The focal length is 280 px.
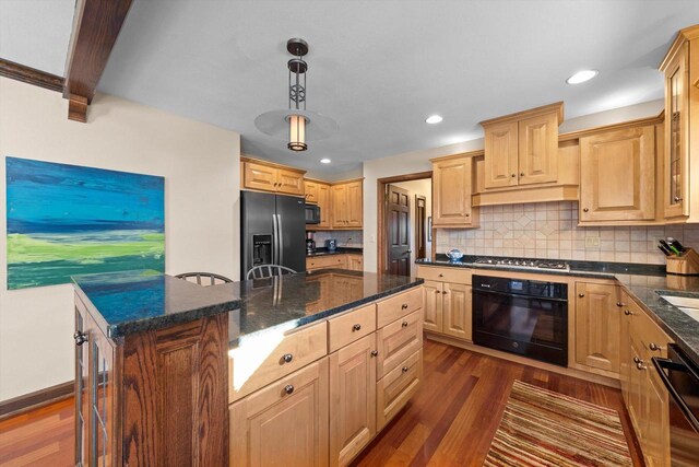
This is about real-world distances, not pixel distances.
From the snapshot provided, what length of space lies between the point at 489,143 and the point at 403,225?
2351mm

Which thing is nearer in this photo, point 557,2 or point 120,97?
point 557,2

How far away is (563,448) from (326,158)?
3.97 metres

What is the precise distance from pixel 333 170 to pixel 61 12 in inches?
157

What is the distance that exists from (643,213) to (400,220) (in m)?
3.07

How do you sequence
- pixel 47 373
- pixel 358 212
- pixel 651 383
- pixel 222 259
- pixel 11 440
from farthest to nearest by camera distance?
1. pixel 358 212
2. pixel 222 259
3. pixel 47 373
4. pixel 11 440
5. pixel 651 383

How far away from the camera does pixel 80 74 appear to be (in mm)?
1807

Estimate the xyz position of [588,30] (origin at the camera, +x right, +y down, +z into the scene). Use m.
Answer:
(1.36, -1.16, 1.63)

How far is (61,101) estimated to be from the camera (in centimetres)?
216

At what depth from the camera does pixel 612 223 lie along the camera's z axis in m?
2.49

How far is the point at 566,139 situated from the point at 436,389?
8.36ft

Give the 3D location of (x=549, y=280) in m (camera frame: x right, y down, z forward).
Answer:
(1.77, 0.41, 2.51)

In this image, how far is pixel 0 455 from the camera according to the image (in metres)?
1.64

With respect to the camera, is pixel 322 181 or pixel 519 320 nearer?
pixel 519 320

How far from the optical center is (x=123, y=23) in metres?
1.49

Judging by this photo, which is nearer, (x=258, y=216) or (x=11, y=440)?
(x=11, y=440)

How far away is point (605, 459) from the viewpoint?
1.58 metres

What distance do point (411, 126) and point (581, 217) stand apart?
72.7 inches

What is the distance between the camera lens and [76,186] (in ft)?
7.23

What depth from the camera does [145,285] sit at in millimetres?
1004

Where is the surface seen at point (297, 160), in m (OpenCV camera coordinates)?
(-0.84, -1.18, 4.60)

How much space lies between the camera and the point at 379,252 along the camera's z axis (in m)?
4.40

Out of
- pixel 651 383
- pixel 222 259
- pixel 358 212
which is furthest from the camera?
pixel 358 212
